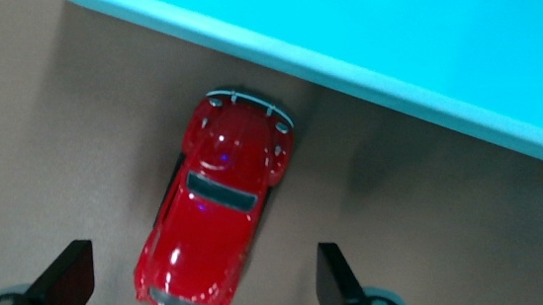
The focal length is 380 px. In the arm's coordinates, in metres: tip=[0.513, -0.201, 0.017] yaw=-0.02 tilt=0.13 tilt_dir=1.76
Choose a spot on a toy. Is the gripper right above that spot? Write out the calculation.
Toy: at (217, 234)
Where the gripper would land: (208, 251)
Error right in the image ≈ 0.004 m
Error up in the image ≈ 0.009 m
Image right, in the arm's axes = (cos(yaw), sin(yaw)) = (cos(-0.02), sin(-0.02)) = (1.000, -0.020)
Image up, in the arm's axes = (-sin(yaw), cos(yaw)) = (0.020, 1.000)
Move = error right × image right + error up × image up = 0.004 × (1.000, -0.020) + 0.009 × (0.020, 1.000) = (0.004, 0.009) m
New position = tip + move = (0.513, -0.201) + (0.004, 0.009) = (0.517, -0.192) m
Distance to move = √(0.004² + 0.009²) = 0.010 m
Lined up (within 0.02 m)? 0.010 < 0.02, so yes
